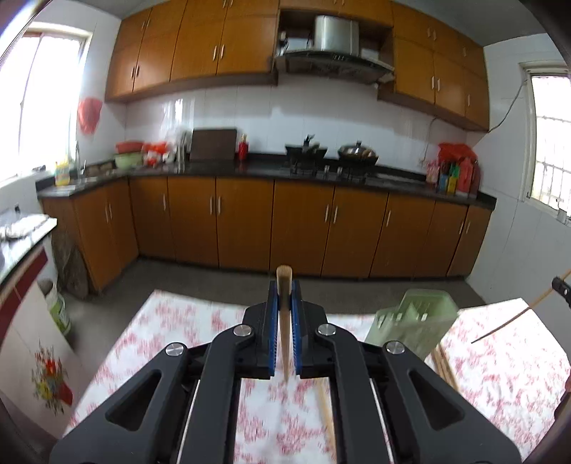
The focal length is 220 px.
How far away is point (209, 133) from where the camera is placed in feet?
5.452

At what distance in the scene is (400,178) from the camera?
5.699 ft

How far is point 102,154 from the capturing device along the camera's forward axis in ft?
4.732

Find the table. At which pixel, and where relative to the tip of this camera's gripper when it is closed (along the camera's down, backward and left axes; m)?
(178, 321), offset (0.140, -0.240, 0.208)

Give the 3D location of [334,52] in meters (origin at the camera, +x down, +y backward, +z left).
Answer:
(-1.162, -1.049, -0.324)

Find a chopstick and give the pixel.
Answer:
[283,303]

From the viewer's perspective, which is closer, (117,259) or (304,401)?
(304,401)

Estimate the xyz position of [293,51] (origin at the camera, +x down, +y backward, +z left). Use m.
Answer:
(-1.174, -1.082, -0.056)

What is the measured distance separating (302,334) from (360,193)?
135.5 centimetres

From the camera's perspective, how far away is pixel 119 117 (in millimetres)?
1529

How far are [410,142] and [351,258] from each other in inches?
48.06

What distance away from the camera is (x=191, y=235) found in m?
1.471

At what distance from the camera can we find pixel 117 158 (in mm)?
1474

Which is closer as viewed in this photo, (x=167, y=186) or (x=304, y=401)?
(x=304, y=401)

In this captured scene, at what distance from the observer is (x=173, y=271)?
152.1cm

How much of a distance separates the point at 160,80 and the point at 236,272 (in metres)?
1.664

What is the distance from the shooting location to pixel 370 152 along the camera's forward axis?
1.393m

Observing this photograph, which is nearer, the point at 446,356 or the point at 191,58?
the point at 446,356

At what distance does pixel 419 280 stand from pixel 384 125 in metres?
1.374
